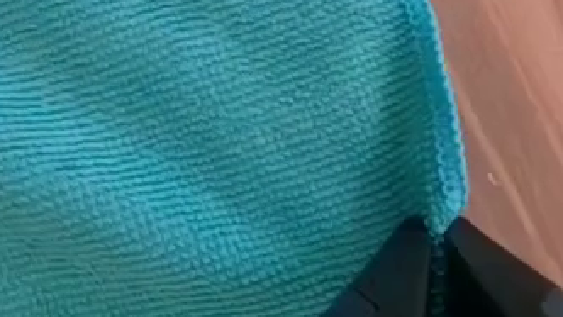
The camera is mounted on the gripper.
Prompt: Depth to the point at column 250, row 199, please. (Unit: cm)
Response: 10.6 cm

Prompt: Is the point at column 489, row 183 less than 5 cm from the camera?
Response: no

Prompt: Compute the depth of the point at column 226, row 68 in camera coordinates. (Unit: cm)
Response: 10.6 cm

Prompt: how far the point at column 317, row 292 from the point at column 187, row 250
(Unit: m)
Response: 0.026 m

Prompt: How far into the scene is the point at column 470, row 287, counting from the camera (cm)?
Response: 7.6 cm

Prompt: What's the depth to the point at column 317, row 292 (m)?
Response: 0.106 m

